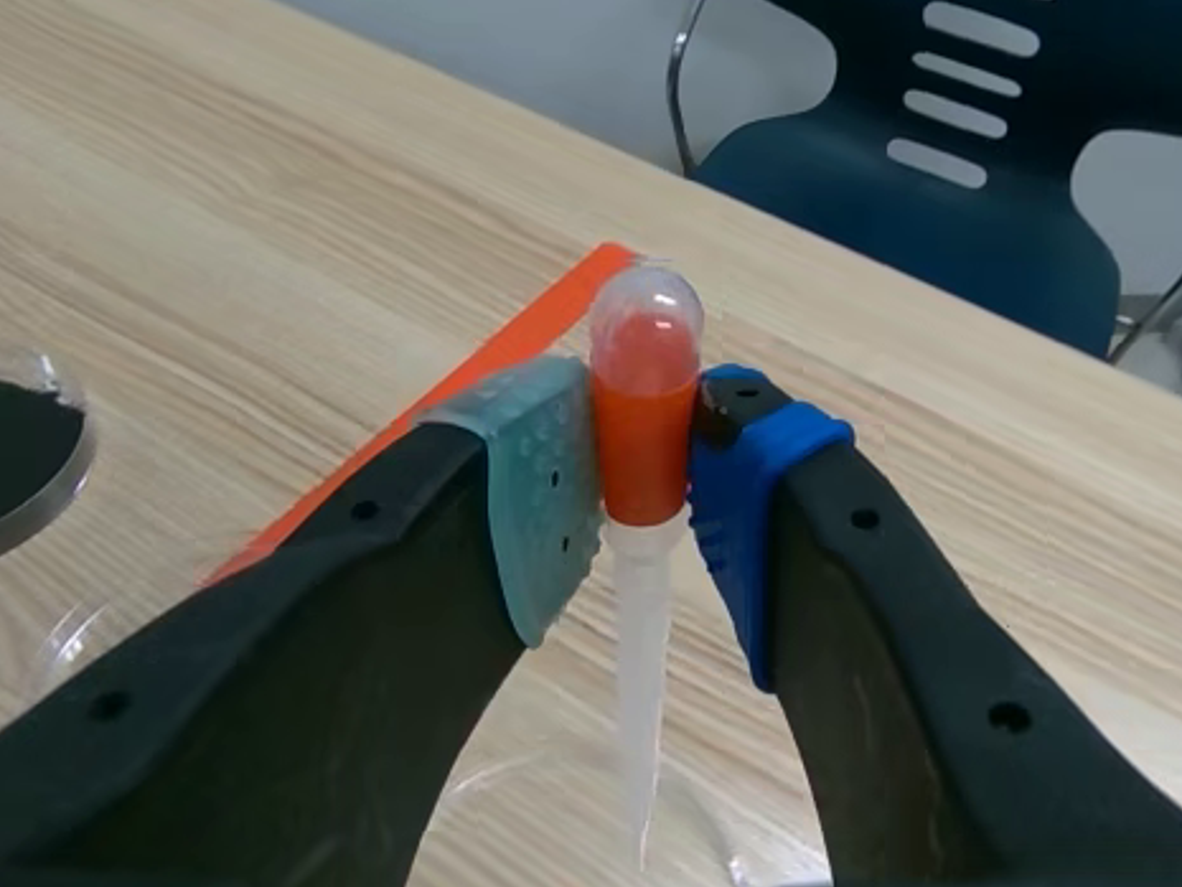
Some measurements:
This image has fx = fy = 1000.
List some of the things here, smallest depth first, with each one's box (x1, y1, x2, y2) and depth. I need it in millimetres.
1. clear petri dish: [20, 531, 252, 707], 275 mm
2. orange strip: [206, 244, 638, 585], 398 mm

